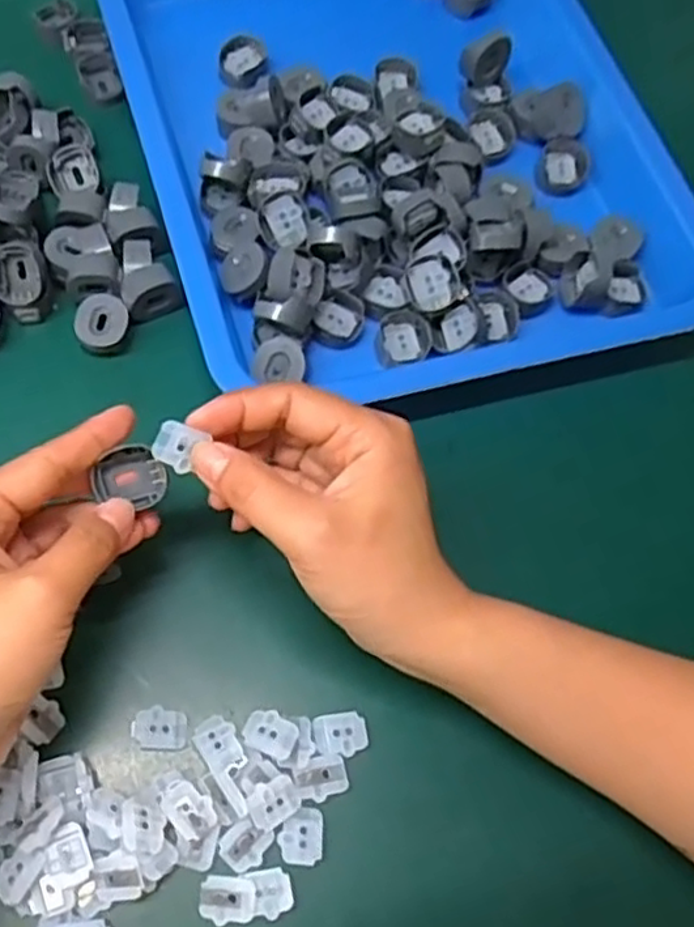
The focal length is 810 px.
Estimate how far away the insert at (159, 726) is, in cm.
33.6
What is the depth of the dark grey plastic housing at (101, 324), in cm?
40.3
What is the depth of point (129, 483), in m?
0.307
